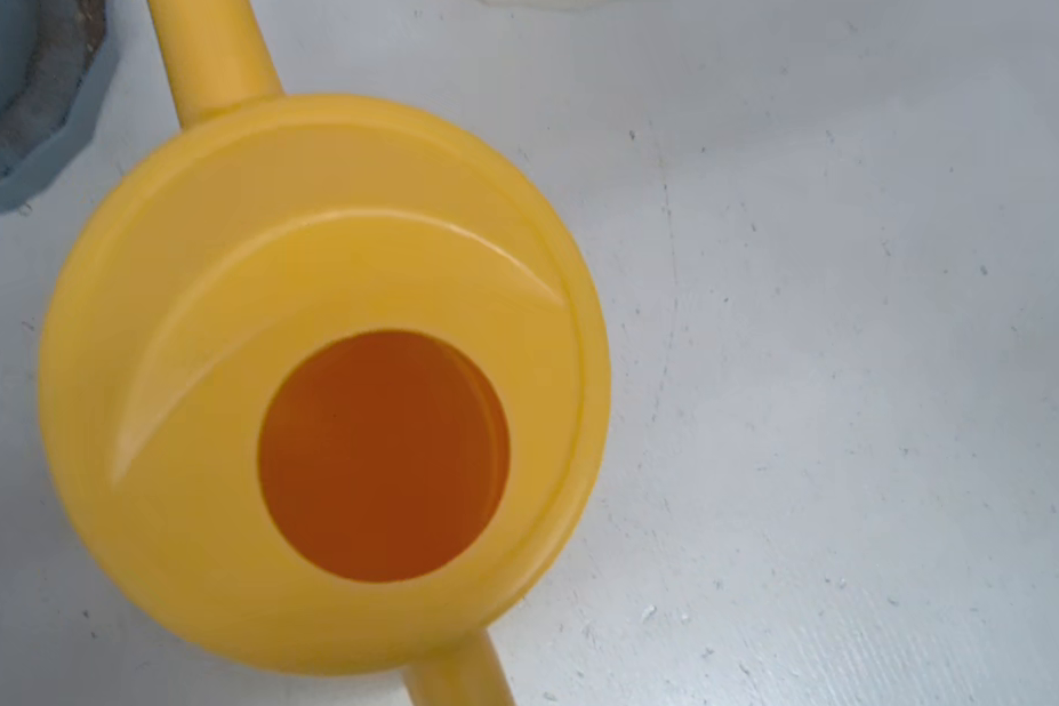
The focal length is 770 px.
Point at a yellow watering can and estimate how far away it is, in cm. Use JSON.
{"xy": [336, 201], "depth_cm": 12.2}
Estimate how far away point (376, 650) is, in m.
0.121
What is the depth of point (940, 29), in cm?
35.2
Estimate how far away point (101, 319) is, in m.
0.113
